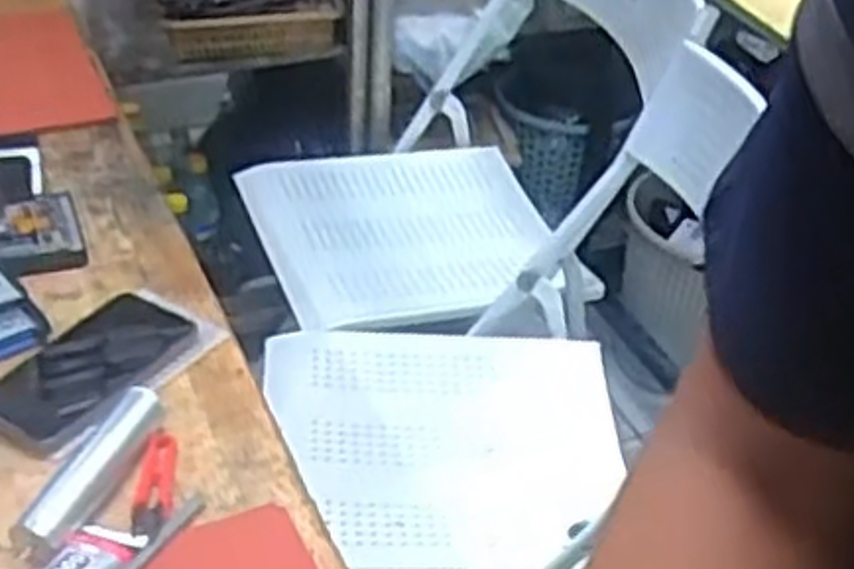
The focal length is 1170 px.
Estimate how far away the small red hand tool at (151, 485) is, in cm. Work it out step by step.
Edges: (163, 429), (147, 542)
Actual size across the view: about 7.8 cm
Size in pixels = sqrt((163 - 147)^2 + (542 - 429)^2) = 114 px
Distance = focal length * actual size / size in pixels = 1170 * 7.8 / 114 = 80.1 cm
